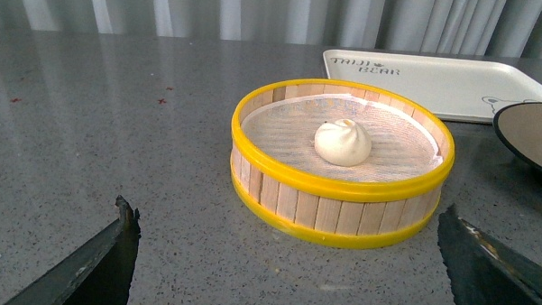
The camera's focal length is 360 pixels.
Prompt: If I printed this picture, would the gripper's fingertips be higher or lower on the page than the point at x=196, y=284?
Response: Higher.

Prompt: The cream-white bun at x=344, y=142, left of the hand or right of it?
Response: Right.

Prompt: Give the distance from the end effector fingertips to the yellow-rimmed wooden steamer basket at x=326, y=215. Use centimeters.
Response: About 19.2cm.

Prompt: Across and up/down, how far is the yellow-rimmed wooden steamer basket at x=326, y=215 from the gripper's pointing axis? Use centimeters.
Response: 4.9cm right, then 11.8cm down.

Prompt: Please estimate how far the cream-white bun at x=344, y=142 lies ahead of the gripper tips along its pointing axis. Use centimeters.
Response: About 22.6cm.

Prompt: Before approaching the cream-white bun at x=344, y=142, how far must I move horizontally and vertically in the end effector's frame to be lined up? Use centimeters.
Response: 7.9cm right, then 9.7cm down.

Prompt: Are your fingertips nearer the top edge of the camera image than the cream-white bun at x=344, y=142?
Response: No.

